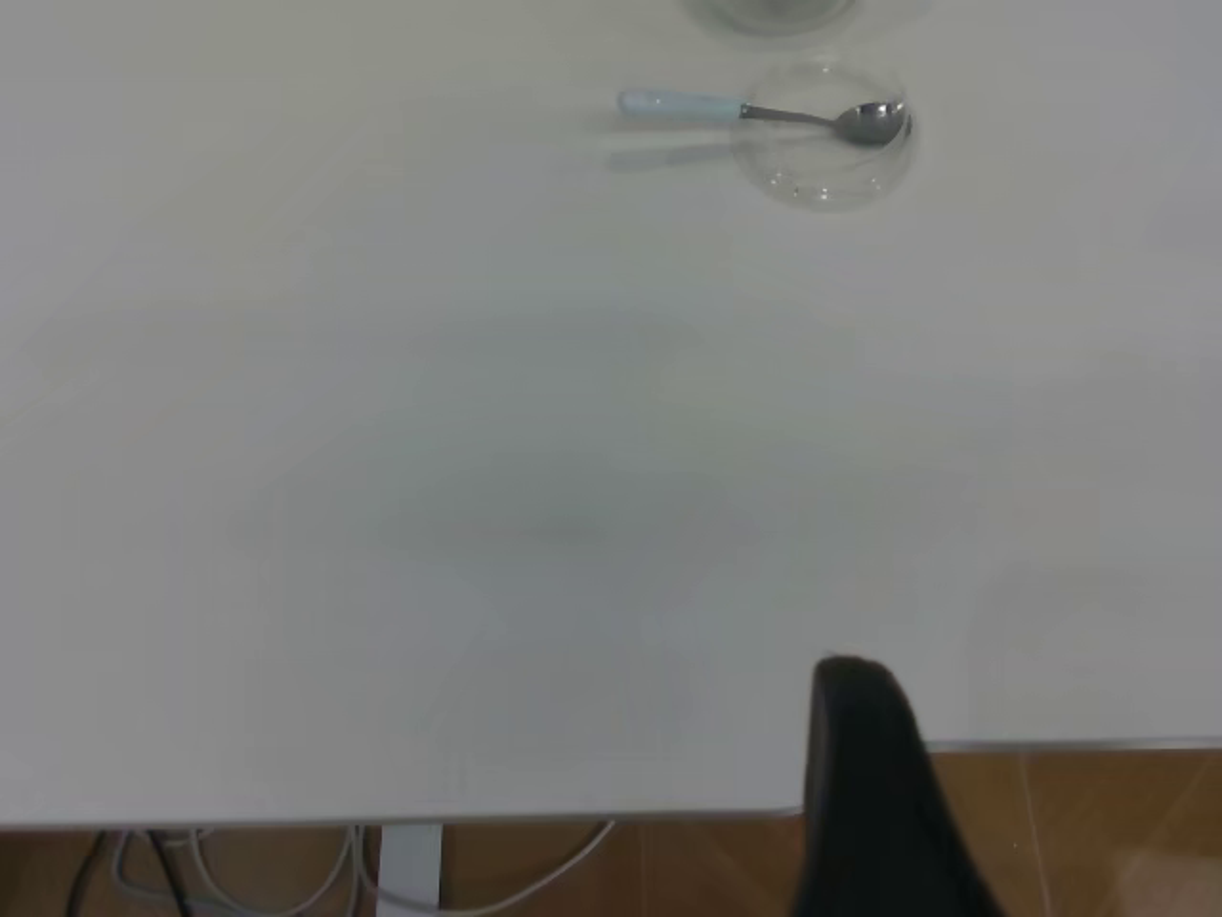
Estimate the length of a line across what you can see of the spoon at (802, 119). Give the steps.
True size ~ 13.9 cm
Opposite edges: (619, 110), (903, 124)
Apparent size = sqrt((903 - 619)**2 + (124 - 110)**2) = 284 px
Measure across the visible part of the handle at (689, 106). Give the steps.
True size ~ 6.0 cm
Opposite edges: (619, 102), (741, 109)
Apparent size = sqrt((741 - 619)**2 + (109 - 102)**2) = 122 px
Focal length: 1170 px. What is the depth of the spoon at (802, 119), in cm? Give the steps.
Distance = focal length * true size / apparent size = 1170 * 13.9 / 284 = 57.3 cm
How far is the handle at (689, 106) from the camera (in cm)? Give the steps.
Distance = focal length * true size / apparent size = 1170 * 6.0 / 122 = 57.5 cm
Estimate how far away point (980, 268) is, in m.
0.54
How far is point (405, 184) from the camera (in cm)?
56.4
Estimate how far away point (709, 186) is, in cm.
56.2
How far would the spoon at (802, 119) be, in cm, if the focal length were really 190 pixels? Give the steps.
Distance = focal length * true size / apparent size = 190 * 13.9 / 284 = 9.3 cm
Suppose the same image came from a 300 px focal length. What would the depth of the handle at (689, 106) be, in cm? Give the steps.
Distance = focal length * true size / apparent size = 300 * 6.0 / 122 = 14.8 cm
